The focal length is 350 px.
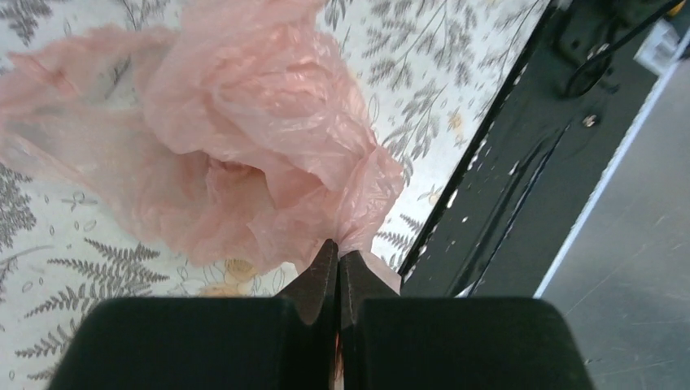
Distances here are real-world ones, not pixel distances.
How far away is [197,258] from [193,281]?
2.4 cm

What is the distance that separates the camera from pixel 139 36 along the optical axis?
0.225 meters

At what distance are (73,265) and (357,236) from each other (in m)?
0.218

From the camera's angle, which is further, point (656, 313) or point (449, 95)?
point (656, 313)

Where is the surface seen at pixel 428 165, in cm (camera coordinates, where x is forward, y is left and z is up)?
(27.8, -6.5, 2.7)

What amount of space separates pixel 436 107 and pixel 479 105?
0.037m

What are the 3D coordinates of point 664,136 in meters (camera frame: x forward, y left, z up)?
(0.313, -0.287, 0.056)

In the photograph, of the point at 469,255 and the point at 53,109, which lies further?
the point at 469,255

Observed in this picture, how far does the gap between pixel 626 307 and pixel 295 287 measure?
38.1 centimetres

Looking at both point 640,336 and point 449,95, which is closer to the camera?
point 449,95

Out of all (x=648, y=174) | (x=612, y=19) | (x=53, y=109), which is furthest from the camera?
(x=648, y=174)

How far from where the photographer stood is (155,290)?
254 mm

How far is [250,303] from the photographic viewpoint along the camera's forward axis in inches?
1.34

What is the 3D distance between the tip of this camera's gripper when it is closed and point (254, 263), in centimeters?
11.4

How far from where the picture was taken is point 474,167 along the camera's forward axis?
28.4 cm

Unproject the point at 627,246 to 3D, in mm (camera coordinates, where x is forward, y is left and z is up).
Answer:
(324, -264, -45)

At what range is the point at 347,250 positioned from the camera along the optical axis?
0.421 feet

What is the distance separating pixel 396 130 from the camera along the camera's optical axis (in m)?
0.268

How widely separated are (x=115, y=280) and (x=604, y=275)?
0.414 metres

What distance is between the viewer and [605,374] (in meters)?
0.341

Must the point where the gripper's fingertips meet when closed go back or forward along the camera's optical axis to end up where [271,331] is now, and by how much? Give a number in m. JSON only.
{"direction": "back", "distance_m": 0.117}

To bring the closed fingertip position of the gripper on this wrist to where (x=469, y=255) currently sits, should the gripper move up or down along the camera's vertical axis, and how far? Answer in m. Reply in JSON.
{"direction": "down", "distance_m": 0.029}

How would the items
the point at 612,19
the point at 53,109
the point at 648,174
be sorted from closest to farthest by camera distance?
1. the point at 53,109
2. the point at 612,19
3. the point at 648,174

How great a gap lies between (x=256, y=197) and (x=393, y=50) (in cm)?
14.6

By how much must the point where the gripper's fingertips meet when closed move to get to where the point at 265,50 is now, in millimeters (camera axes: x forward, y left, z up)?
(27, 39, 94)

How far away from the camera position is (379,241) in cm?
28.0

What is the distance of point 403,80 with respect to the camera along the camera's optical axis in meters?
0.263
